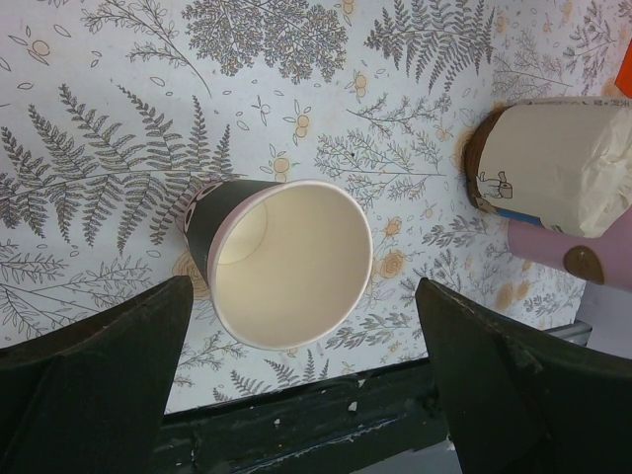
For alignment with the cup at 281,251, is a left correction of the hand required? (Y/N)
Y.
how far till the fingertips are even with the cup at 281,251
About 0.087 m.
